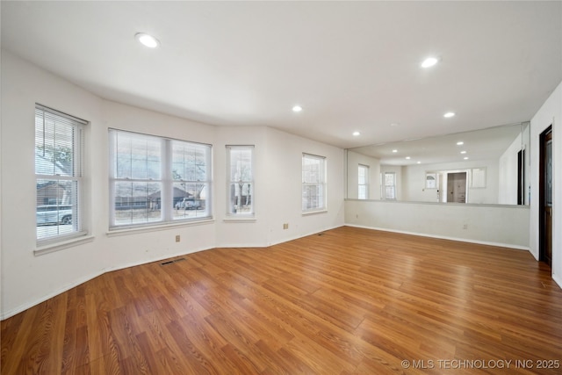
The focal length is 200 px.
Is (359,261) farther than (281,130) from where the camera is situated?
No

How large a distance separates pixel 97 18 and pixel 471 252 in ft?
20.3

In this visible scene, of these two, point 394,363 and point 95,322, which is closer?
point 394,363

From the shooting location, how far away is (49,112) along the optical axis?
236 cm

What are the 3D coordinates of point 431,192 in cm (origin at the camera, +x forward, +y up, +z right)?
(701, -18, 529)

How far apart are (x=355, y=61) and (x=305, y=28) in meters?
0.69

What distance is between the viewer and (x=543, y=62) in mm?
2035

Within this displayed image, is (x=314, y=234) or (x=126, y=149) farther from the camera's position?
(x=314, y=234)

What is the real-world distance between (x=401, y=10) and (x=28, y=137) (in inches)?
145

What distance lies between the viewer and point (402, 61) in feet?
6.68

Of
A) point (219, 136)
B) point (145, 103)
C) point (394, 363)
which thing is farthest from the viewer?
point (219, 136)

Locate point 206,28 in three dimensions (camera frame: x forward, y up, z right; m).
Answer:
(1.63, 1.30, -0.61)

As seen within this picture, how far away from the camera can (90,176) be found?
278cm

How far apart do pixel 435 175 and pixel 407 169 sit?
1.03 meters

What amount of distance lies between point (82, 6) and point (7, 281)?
258cm

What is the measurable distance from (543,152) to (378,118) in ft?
8.67

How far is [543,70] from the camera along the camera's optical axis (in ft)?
7.14

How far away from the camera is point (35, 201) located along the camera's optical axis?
217 cm

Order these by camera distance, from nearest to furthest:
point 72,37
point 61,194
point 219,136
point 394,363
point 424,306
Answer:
1. point 394,363
2. point 72,37
3. point 424,306
4. point 61,194
5. point 219,136

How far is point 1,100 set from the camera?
1903 mm

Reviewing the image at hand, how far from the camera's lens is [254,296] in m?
2.32

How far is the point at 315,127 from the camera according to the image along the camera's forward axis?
4.36 m

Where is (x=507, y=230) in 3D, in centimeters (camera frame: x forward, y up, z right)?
(422, -91, 478)
